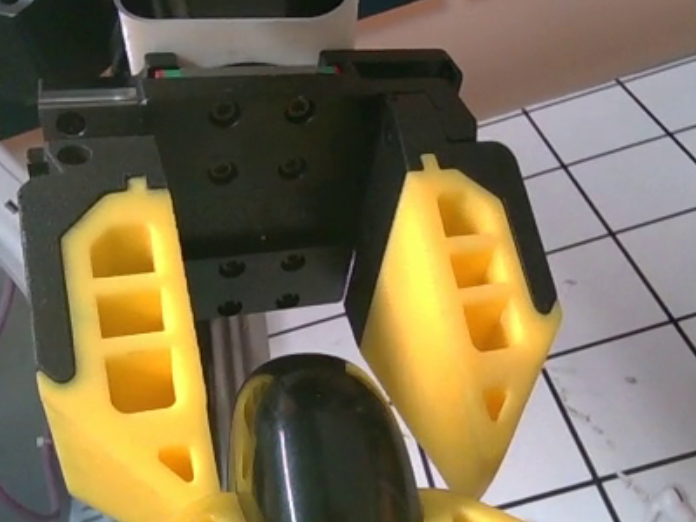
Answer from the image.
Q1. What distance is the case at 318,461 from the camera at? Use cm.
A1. 7.6

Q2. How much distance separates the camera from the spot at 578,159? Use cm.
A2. 65.0

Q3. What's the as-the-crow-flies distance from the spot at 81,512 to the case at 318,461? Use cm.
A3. 49.5

